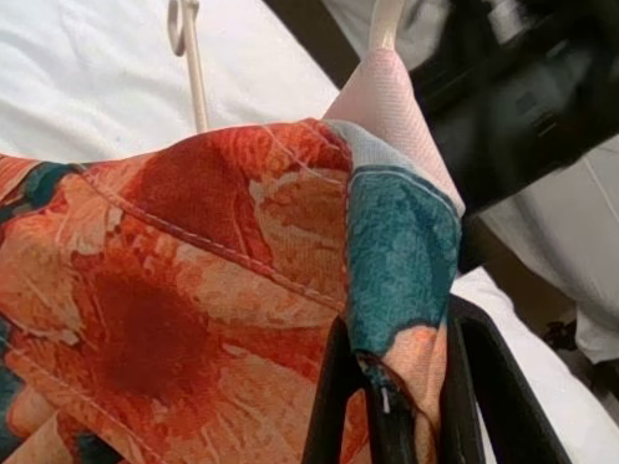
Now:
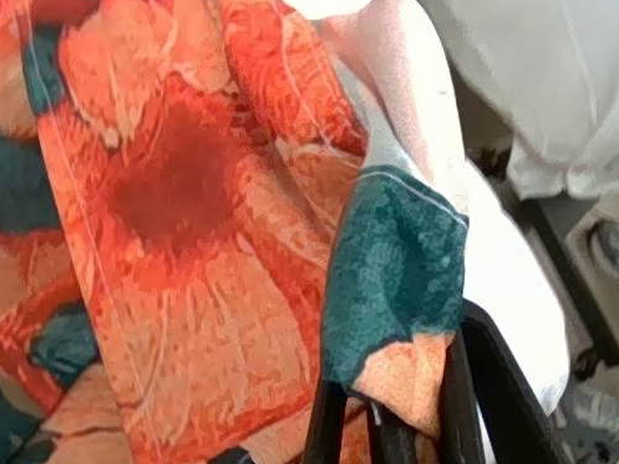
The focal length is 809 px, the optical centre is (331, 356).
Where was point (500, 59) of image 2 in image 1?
[555, 242]
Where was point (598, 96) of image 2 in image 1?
out of view
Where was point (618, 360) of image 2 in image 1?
out of view
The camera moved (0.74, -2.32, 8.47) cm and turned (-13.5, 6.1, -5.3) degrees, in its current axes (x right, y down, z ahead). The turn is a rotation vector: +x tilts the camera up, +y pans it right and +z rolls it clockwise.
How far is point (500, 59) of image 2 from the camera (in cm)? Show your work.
Same point in image 1: (555, 242)
Lens distortion: small
Without the rotation = (555, 242) rotated by (13.5, -6.1, 5.3) degrees = (494, 61)
Parallax in x = 494 − 500 = -6 px, too small to triangulate
Estimated depth ≈ 103.9 cm
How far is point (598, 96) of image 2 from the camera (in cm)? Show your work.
Same point in image 1: out of view, so can't triangulate
Estimated depth ≈ 99.8 cm
